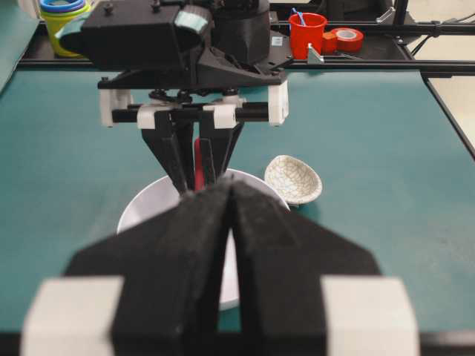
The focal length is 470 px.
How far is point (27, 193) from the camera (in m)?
0.504
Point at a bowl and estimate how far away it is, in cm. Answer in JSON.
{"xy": [144, 208], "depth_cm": 44.3}
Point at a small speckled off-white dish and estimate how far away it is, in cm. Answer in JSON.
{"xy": [295, 179], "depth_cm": 50.8}
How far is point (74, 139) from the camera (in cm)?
57.9
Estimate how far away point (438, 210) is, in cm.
49.2
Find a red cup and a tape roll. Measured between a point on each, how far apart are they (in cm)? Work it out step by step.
Red cup: at (306, 33), depth: about 73.1 cm
Tape roll: at (347, 38), depth: about 76.9 cm
Difference in the image plane: about 7.3 cm
Depth difference = 76.9 - 73.1 = 3.8 cm
Straight-line distance = sqrt(difference in the image plane^2 + depth difference^2) = sqrt(7.3^2 + 3.8^2) = 8.2 cm
